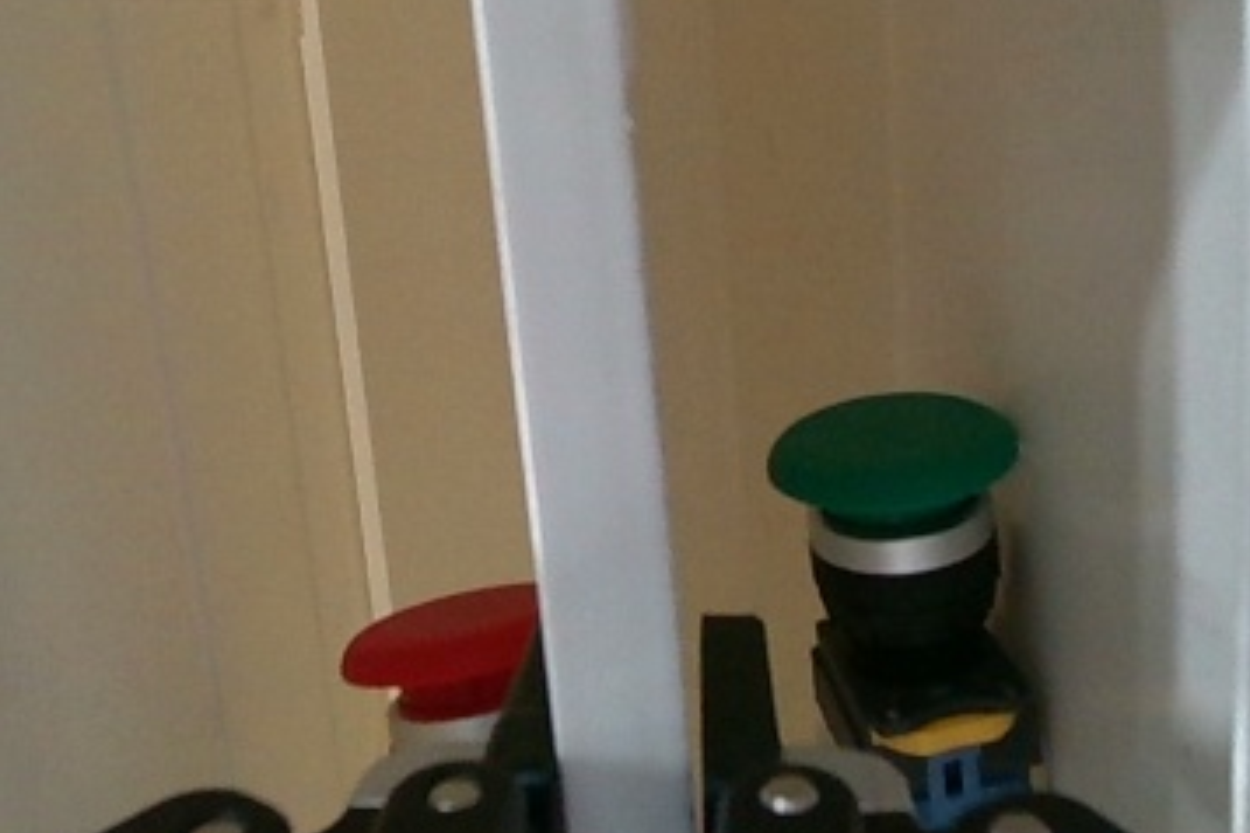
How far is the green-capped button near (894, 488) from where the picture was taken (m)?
Its depth is about 0.20 meters.
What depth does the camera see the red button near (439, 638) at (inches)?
Somewhere near 7 inches.
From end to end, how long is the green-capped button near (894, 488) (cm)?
Maybe 4 centimeters.
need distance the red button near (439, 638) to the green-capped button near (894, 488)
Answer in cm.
Best guess: 7 centimeters.
